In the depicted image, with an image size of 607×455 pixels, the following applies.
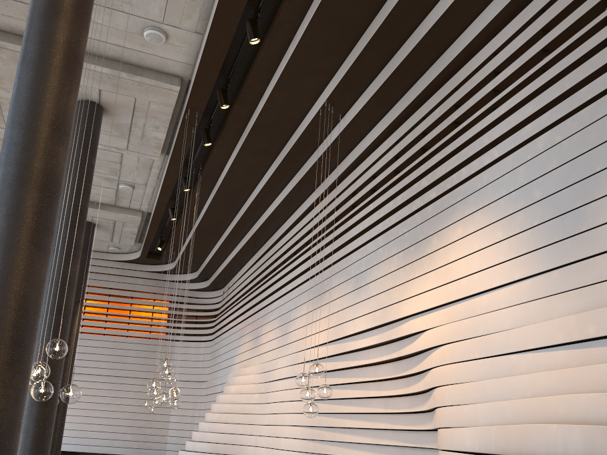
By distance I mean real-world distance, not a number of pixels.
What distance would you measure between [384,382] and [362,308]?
886 millimetres

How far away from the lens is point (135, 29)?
7205 mm

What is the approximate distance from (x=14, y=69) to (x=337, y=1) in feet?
14.6

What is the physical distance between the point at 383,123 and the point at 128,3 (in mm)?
3135

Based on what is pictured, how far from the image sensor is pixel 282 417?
875cm

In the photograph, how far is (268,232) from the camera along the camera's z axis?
11.4 m

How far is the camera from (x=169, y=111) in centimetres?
862

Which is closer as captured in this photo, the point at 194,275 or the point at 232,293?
the point at 232,293

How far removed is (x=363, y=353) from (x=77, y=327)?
8004 mm

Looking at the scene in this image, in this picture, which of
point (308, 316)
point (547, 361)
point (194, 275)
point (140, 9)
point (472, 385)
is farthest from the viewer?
point (194, 275)

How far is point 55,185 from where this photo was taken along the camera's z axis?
367cm

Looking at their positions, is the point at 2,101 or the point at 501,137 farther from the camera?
the point at 2,101

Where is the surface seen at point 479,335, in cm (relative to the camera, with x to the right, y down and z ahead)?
(140, 85, 462)

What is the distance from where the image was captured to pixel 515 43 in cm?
509

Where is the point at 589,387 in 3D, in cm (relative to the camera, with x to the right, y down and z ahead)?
(162, 90, 325)

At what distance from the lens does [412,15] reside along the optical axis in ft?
19.2

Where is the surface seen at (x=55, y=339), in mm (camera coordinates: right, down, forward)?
(-2030, 915, 4746)

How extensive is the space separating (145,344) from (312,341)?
28.7ft

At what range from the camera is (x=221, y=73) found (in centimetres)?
780

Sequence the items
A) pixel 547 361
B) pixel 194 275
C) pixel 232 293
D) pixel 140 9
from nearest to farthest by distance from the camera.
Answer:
pixel 547 361, pixel 140 9, pixel 232 293, pixel 194 275

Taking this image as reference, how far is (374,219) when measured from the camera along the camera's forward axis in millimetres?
6955

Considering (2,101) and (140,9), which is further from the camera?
(2,101)

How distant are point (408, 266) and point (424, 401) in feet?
4.45
